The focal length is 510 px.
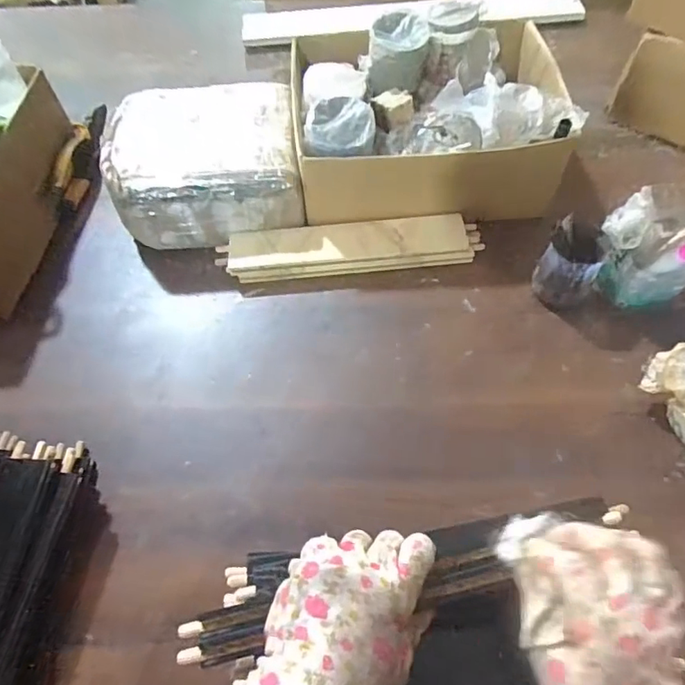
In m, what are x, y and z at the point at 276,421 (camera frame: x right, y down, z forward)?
(-0.070, 0.084, 0.538)

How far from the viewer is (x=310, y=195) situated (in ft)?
1.952

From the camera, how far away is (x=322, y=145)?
54.1 centimetres

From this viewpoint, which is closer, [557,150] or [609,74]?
[557,150]

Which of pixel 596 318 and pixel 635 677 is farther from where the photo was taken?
pixel 596 318

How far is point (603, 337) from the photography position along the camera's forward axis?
0.562m

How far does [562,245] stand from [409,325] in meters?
0.185

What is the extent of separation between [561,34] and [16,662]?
1.071 meters

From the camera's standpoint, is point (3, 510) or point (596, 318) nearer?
point (3, 510)

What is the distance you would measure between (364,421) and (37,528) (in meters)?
0.314

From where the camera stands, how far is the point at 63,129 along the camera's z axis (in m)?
0.653

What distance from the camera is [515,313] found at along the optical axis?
58.9 cm

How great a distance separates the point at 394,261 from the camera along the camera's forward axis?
1.975 feet

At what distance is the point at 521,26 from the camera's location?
66.0 cm

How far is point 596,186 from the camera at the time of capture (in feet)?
2.236

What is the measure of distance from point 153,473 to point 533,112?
1.832 ft

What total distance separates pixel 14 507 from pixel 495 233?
58.7 cm

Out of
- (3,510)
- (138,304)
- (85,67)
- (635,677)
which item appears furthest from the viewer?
(85,67)

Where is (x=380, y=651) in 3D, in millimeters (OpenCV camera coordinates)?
(22, 175, 287)

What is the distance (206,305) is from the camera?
1.956 ft

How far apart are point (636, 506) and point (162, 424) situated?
0.463 metres

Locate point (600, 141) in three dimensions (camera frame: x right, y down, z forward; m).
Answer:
(0.367, -0.286, 0.720)

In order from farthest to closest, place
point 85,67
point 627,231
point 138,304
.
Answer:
point 85,67
point 138,304
point 627,231
